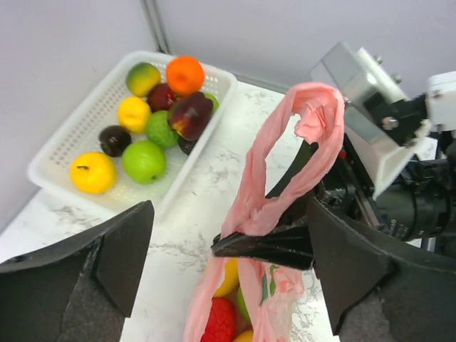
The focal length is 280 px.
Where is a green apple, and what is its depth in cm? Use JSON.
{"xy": [143, 158], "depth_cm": 49.6}
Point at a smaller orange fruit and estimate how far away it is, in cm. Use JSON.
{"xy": [186, 76], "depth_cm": 52.3}
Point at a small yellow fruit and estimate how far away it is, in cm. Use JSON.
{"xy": [230, 283], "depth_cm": 41.5}
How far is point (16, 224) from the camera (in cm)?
53.5
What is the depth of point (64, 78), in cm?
55.9
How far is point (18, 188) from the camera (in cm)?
55.1
